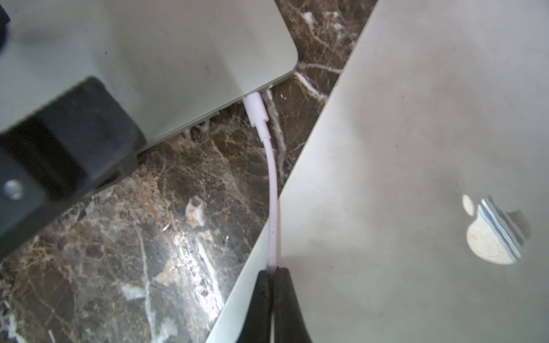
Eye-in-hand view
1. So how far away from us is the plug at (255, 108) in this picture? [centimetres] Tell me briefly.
Roughly 11.1 cm from the viewpoint.
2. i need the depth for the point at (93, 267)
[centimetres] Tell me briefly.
Approximately 11.4 cm.
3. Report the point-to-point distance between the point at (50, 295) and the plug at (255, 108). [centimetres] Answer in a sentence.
My estimate is 15.9 cm.
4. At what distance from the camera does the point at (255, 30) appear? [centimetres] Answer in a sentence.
It's roughly 10.8 cm from the lens.
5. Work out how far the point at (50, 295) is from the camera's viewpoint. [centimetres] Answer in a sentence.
It's about 11.3 cm away.
